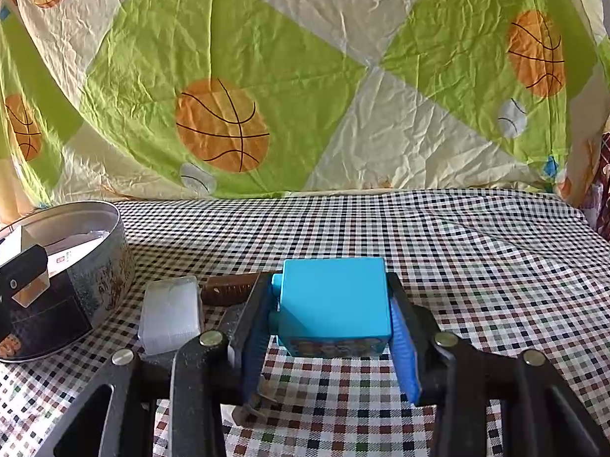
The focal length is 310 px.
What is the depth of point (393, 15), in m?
0.39
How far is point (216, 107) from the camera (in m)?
0.44
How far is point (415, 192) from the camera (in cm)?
48.1
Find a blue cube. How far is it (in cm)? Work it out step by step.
Pixel: (332, 302)
Opposite edges: (278, 309), (388, 306)
Apparent size = sqrt((388 - 278)^2 + (309 - 306)^2) = 110 px
True size: about 3.7 cm
Depth = focal length * true size / apparent size = 310 * 3.7 / 110 = 10.4 cm
